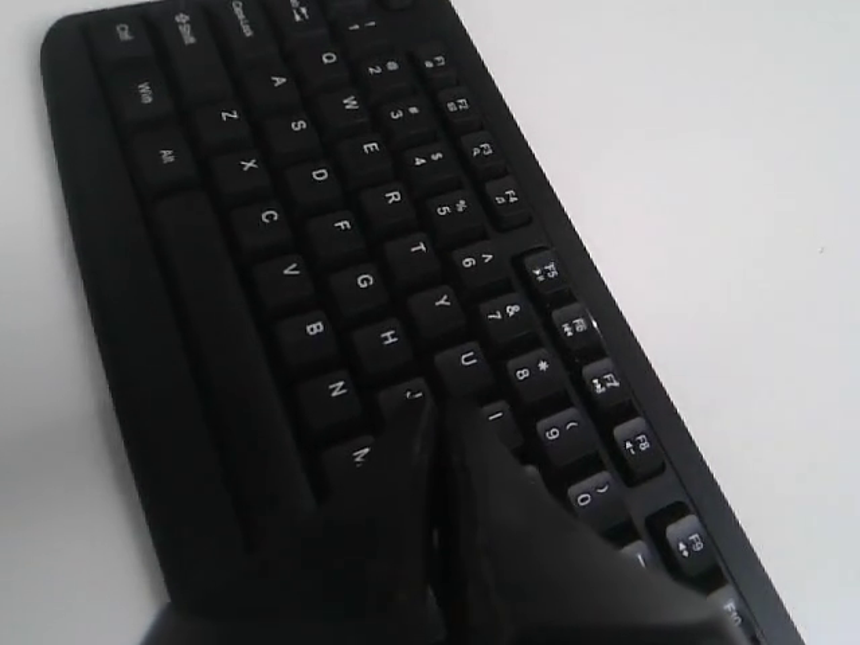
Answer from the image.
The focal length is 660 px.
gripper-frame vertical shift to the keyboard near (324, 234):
0.8 inches up
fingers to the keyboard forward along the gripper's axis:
3.6 inches
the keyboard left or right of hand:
left
